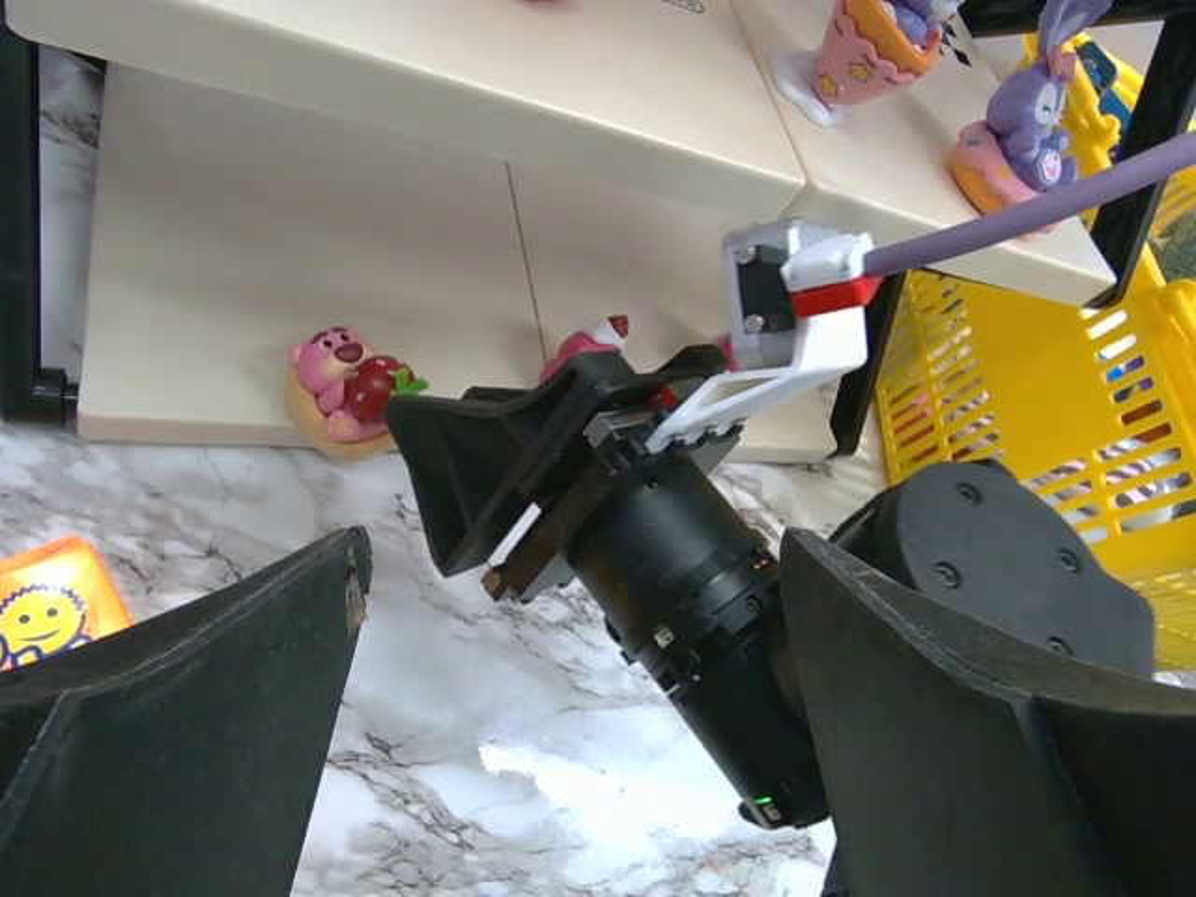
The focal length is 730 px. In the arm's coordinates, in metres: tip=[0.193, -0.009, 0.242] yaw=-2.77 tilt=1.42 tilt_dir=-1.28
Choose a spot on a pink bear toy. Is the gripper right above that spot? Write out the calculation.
Pink bear toy: at (329, 355)
Spot straight below the gripper: (337, 726)
Offset right in the image ≈ -0.042 m
Offset up in the image ≈ 0.146 m
Image right, in the arm's axes = (cos(yaw), sin(yaw)) = (cos(-2.77), sin(-2.77)) = (-0.932, -0.363)
Image up, in the arm's axes = (-sin(yaw), cos(yaw)) = (0.363, -0.932)
Move = offset right × image right + offset up × image up = -0.042 × (-0.932, -0.363) + 0.146 × (0.363, -0.932) = (0.092, -0.121) m
New position = tip + move = (0.193, -0.009) + (0.092, -0.121) = (0.285, -0.130) m
Distance to move = √(0.092² + (-0.121)²) = 0.152 m
Lined up (within 0.02 m)? 0.152 ≥ 0.02, so no
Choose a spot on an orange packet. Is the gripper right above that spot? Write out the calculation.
Orange packet: at (60, 598)
Spot straight below the gripper: (337, 726)
Offset right in the image ≈ -0.117 m
Offset up in the image ≈ 0.038 m
Image right, in the arm's axes = (cos(yaw), sin(yaw)) = (cos(-2.77), sin(-2.77)) = (-0.932, -0.363)
Image up, in the arm's axes = (-sin(yaw), cos(yaw)) = (0.363, -0.932)
Move = offset right × image right + offset up × image up = -0.117 × (-0.932, -0.363) + 0.038 × (0.363, -0.932) = (0.123, 0.007) m
New position = tip + move = (0.193, -0.009) + (0.123, 0.007) = (0.316, -0.002) m
Distance to move = √(0.123² + 0.007²) = 0.123 m
Lined up (within 0.02 m)? 0.123 ≥ 0.02, so no
